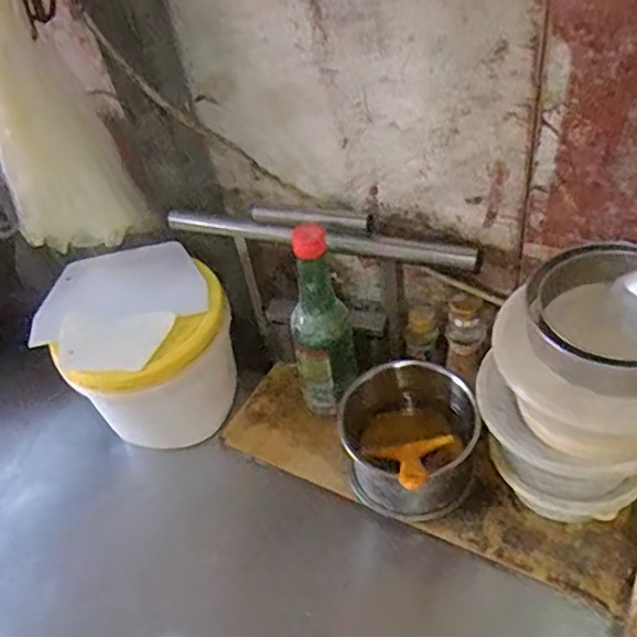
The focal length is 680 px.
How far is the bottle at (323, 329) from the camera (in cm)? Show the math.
Endpoints: (298, 224), (334, 413)
Actual span ≈ 19.7 cm
Span in pixels = √((334 - 298)² + (413 - 224)²) = 192 px
Depth = focal length × actual span / span in pixels = 680 × 19.7 / 192 = 69.8 cm
